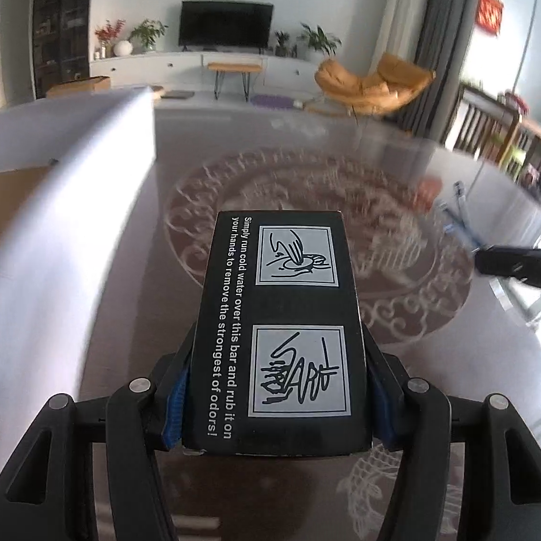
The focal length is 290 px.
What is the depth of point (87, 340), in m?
0.168
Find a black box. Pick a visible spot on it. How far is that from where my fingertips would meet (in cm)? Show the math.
Where the fingertips would meet: at (275, 327), depth ~ 13.1 cm
Black box: at (281, 328), depth ~ 9.3 cm
Forward = object depth - fingertip depth = 9.3 - 13.1 = -3.8 cm
Right of the fingertips ~ 0.2 cm
Down from the fingertips ~ -0.9 cm
Total distance = sqrt(forward**2 + right**2 + down**2) = sqrt((-3.8)**2 + 0.2**2 + (-0.9)**2) = 3.9 cm
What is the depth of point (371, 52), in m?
2.478
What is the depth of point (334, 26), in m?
2.292
